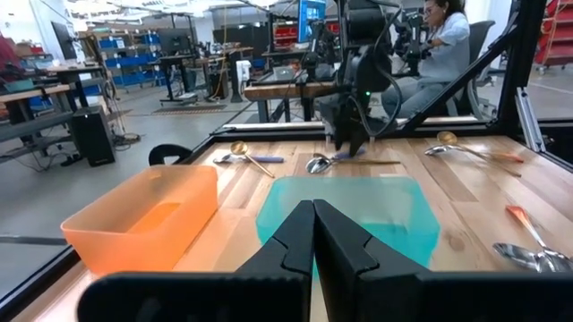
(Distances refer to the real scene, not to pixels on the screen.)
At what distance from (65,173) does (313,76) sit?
9.764 ft

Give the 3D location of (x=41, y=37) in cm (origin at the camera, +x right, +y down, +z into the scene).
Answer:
(-342.2, -176.2, 398.5)

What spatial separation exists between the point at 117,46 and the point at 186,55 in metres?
1.132

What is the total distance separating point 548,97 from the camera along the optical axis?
369.4cm

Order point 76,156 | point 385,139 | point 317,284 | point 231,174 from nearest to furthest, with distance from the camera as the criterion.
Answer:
point 317,284, point 231,174, point 385,139, point 76,156

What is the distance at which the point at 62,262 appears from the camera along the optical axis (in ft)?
1.157

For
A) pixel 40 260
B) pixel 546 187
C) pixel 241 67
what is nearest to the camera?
pixel 546 187

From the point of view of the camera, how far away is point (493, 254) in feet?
1.073

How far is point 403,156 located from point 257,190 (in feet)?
1.027

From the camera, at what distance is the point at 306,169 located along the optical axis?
59.1 centimetres

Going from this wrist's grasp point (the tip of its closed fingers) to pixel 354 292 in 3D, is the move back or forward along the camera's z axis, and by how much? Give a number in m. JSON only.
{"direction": "back", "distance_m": 0.048}

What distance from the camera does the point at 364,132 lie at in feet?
1.933

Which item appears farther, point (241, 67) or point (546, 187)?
point (241, 67)

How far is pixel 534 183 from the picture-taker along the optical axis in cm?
46.2

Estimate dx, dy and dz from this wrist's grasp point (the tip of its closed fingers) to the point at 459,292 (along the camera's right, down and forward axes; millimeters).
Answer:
(11, -3, -74)

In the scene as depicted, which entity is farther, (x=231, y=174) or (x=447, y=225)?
(x=231, y=174)

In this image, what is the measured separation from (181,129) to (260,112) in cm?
255.2

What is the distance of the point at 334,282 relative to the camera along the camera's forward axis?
7.6 centimetres

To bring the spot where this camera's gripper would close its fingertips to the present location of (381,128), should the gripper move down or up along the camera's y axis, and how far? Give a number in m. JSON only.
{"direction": "up", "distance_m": 0.083}

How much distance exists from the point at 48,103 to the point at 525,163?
15.465 ft

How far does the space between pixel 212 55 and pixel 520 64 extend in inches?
199.48

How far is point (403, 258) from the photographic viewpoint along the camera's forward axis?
6.4 cm

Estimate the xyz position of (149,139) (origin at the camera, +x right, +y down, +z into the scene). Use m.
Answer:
(-1.802, -0.314, 3.761)

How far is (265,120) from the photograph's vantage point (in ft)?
6.219

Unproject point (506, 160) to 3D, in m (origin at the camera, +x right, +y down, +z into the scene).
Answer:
(0.418, -0.007, 0.552)

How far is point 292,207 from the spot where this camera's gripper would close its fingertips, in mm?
312
